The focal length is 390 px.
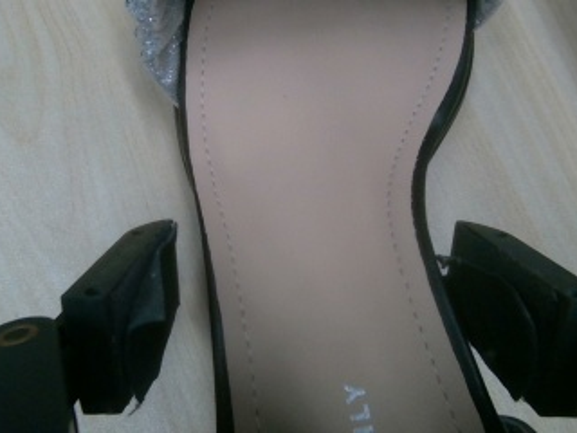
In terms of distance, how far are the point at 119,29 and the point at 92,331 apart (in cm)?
9.8

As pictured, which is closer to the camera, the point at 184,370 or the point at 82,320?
the point at 82,320

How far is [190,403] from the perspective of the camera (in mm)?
107

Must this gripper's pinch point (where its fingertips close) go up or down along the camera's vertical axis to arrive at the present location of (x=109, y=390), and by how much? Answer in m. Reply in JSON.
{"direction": "down", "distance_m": 0.022}

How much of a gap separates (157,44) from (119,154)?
1.34 inches

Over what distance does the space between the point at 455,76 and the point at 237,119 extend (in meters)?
0.06

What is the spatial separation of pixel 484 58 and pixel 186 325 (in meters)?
0.12

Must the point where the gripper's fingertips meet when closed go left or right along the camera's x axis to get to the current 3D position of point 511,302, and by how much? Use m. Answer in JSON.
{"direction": "right", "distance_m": 0.036}

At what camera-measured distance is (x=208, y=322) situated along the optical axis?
0.11m

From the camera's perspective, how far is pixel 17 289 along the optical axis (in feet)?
0.36

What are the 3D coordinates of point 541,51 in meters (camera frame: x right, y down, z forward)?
(0.076, -0.049, 0.119)

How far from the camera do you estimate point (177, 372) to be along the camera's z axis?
108mm

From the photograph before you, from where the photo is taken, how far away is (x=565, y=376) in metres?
0.07

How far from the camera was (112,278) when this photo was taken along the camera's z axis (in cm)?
6.6

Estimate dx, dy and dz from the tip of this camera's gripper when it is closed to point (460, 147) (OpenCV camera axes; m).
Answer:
(0.045, -0.027, 0.003)

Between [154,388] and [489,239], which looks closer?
[489,239]

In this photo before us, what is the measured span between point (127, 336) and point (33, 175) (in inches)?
2.94

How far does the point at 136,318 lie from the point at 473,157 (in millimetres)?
99

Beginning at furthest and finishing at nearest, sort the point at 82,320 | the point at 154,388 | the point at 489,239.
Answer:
the point at 154,388, the point at 489,239, the point at 82,320

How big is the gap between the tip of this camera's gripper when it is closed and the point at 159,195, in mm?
44

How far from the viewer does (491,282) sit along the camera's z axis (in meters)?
0.08

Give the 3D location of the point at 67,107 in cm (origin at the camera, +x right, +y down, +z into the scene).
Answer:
(-6.7, -3.3, 11.6)

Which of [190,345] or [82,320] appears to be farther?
[190,345]

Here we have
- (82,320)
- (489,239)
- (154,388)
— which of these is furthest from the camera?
(154,388)

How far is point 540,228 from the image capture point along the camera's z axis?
113 millimetres

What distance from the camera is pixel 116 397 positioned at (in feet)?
0.21

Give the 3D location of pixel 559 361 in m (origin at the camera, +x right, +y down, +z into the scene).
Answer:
(0.044, 0.024, 0.065)
